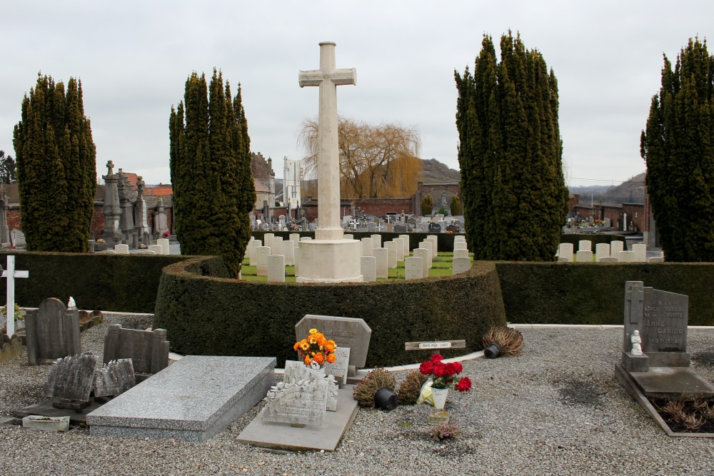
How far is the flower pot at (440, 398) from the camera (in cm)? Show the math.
Edges: (440, 388), (440, 410)
Actual size ≈ 23.9 cm
Size in the image = 410 − 388 = 22 px
Focal length ≈ 570 px
Distance = focal length × actual size ÷ size in the image = 570 × 23.9 ÷ 22 = 619.2 cm
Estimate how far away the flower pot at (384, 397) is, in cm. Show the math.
Edges: (374, 399), (397, 399)
Actual size ≈ 25.5 cm
Size in the image = 397 − 374 = 23 px
Distance = focal length × actual size ÷ size in the image = 570 × 25.5 ÷ 23 = 632.0 cm
